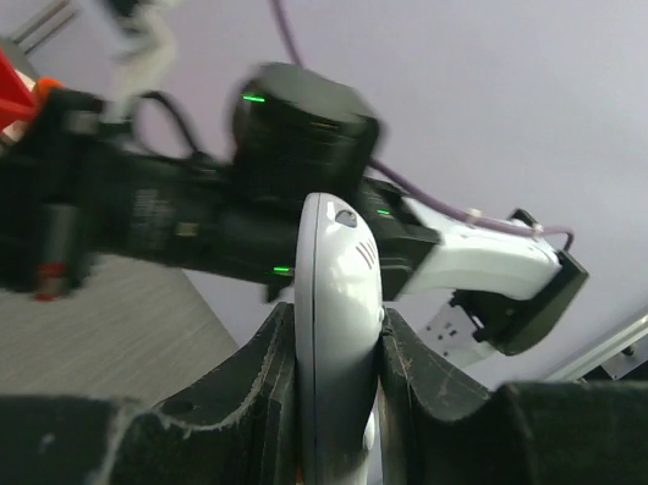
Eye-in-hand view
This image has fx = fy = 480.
i need the depth for the spot at (357, 65)
I need it in cm. A rough figure will do.
The depth of the spot at (357, 65) is 80 centimeters.
Need depth of the spot at (224, 415) from the camera. I need it in cm. A rough figure will do.
Seen from the camera, the spot at (224, 415) lies at a depth of 7 centimeters.
Say which is nearer to the lens: the spot at (412, 222) or the spot at (265, 398).
Between the spot at (412, 222) and the spot at (265, 398), the one closer to the camera is the spot at (265, 398).
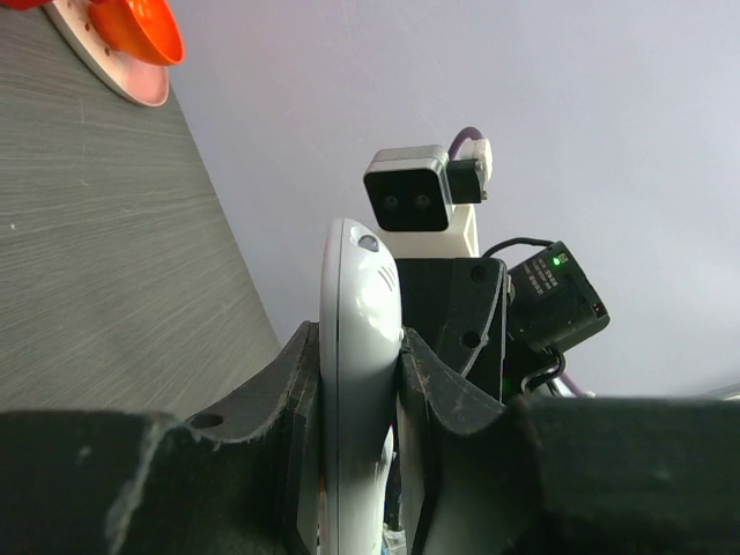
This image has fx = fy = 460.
i need the depth for the spot at (653, 291)
I need it in cm. A rough figure will do.
The depth of the spot at (653, 291) is 71 centimeters.
Need depth of the spot at (145, 219) from the camera. I need it in cm. A rough figure will do.
Seen from the camera, the spot at (145, 219) lies at a depth of 45 centimeters.
